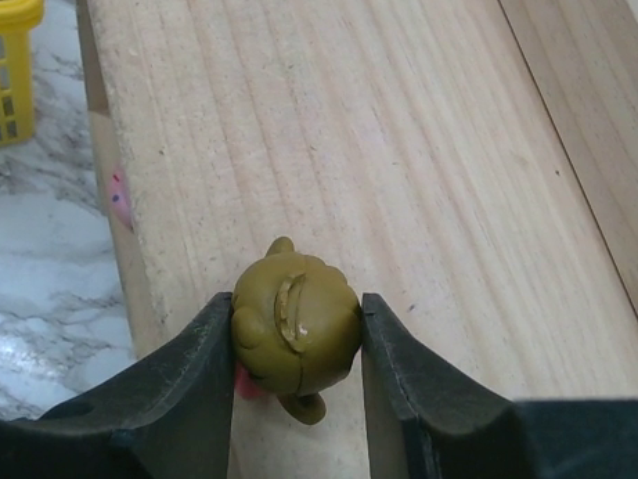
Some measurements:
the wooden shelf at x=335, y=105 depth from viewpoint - 0.211 metres
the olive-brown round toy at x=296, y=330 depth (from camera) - 0.128 metres
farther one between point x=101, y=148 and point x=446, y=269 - point x=101, y=148
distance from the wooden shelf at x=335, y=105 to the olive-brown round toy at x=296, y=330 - 0.111 metres
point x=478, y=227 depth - 0.212 metres
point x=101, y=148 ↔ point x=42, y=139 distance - 0.262 metres
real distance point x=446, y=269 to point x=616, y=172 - 0.085 metres
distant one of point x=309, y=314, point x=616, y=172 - point x=616, y=172
